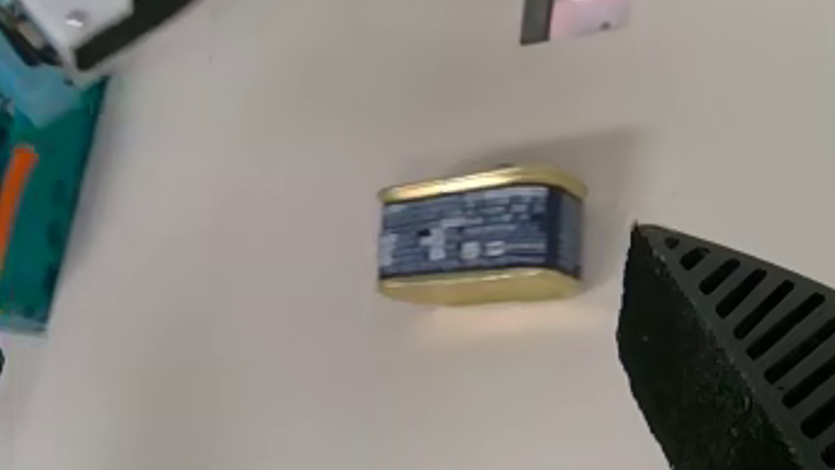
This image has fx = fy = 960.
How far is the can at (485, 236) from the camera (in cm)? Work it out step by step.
True size ≈ 9.7 cm
Edges: (378, 236), (583, 236)
Size in pixels = 583 − 378 = 205 px
Depth = focal length × true size ÷ size in pixels = 960 × 9.7 ÷ 205 = 45.4 cm
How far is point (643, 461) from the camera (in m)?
0.414
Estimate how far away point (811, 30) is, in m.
0.421
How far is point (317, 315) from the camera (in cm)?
54.9
